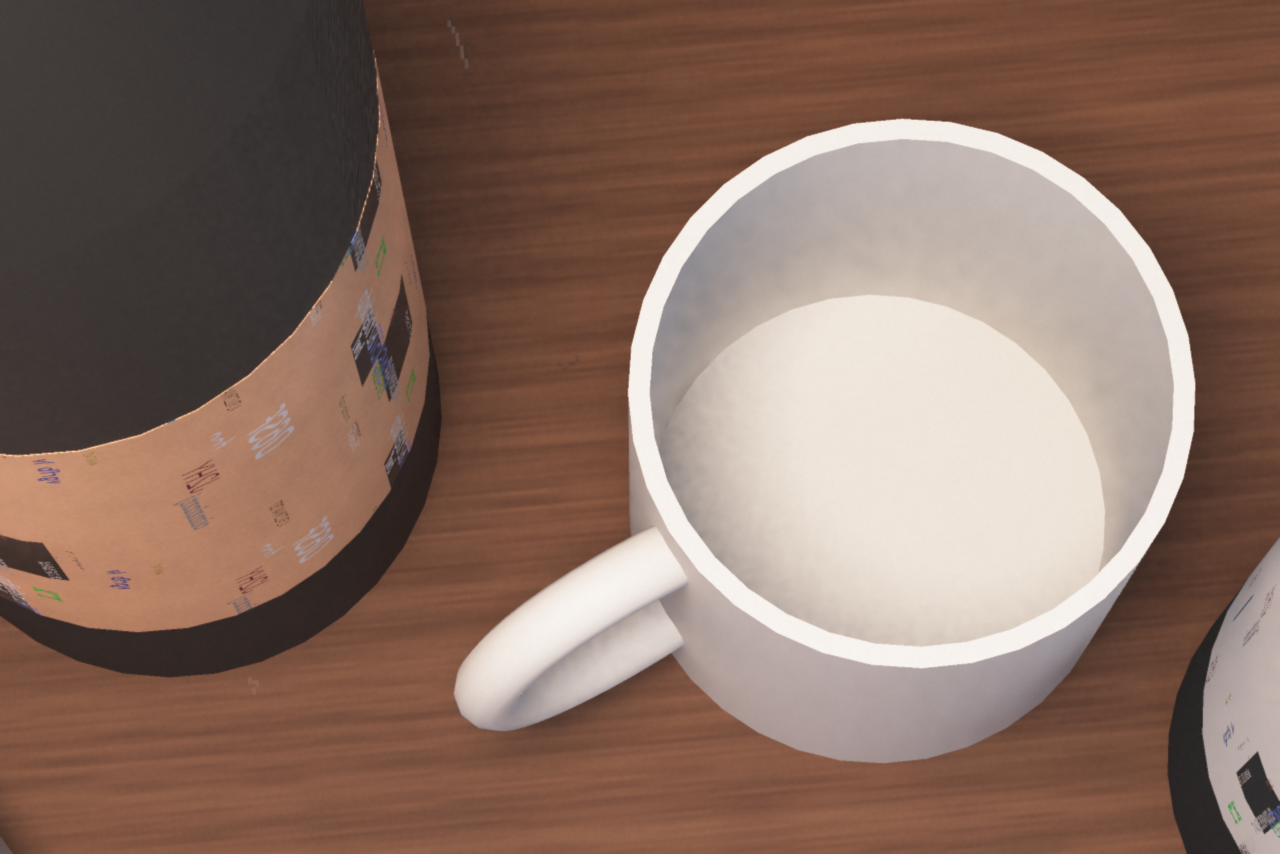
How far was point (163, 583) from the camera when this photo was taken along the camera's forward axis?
54.5cm

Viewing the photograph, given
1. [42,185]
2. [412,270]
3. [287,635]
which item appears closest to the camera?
[42,185]

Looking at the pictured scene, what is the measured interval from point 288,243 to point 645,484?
0.108 metres

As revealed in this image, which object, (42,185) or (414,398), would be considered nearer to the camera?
(42,185)

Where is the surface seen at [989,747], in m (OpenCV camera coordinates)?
(0.057, 0.052, 0.613)

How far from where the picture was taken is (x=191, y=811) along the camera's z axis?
61.1 centimetres

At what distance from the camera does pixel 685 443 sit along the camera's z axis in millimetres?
621

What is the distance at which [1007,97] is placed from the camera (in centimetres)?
64.0

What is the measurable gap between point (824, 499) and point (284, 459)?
133 millimetres

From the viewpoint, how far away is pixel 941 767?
612 mm

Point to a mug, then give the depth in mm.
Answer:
(874,451), 621 mm

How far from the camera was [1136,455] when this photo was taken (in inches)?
22.79

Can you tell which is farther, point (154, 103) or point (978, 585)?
point (978, 585)

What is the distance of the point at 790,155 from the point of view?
54.7cm

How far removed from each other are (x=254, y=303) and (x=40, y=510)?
2.54 inches

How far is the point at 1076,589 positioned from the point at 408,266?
0.460 ft

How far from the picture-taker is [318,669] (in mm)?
616

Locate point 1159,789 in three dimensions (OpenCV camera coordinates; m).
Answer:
(0.085, 0.059, 0.611)
